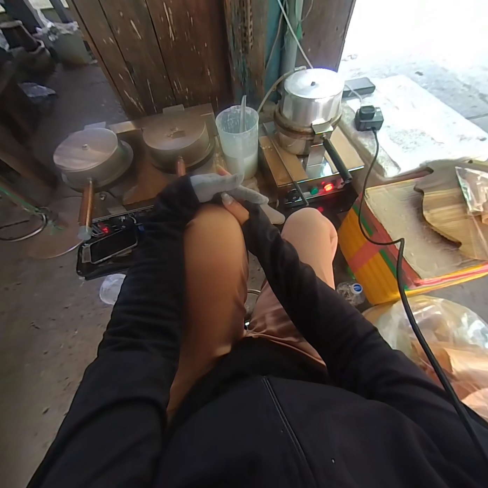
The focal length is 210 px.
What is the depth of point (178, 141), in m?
0.586
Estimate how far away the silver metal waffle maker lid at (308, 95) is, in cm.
60.4
